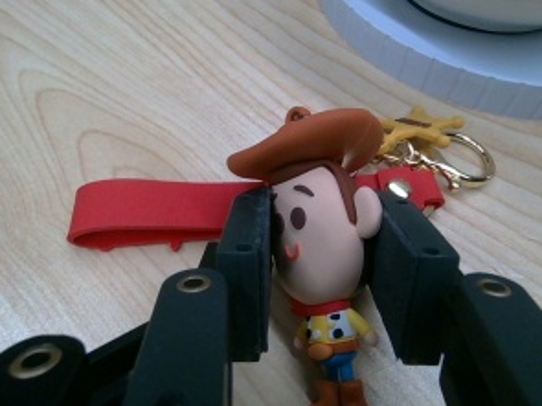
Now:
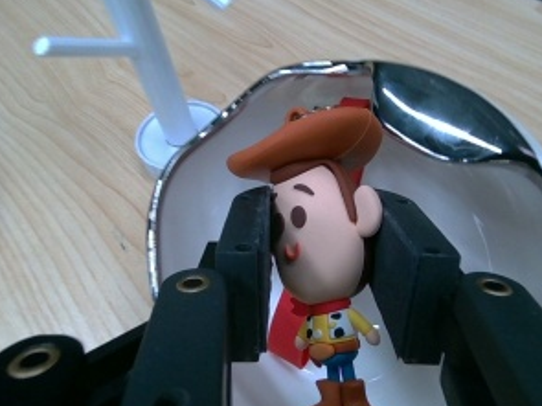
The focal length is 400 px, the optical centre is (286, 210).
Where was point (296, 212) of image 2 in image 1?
moved
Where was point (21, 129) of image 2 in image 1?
out of view
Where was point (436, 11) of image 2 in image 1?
out of view
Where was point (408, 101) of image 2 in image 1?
out of view
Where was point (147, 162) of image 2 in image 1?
out of view
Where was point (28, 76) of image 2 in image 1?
out of view
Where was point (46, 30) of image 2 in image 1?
out of view
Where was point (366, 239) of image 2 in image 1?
moved
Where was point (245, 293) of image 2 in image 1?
on the gripper
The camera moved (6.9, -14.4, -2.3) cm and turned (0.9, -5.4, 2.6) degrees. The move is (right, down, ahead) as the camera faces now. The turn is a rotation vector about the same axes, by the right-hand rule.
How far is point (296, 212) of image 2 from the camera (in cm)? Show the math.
Same point in image 1: it moved, so can't triangulate
Depth ~ 9.8 cm
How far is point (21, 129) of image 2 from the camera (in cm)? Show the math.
Same point in image 1: out of view, so can't triangulate
Depth ~ 28.5 cm
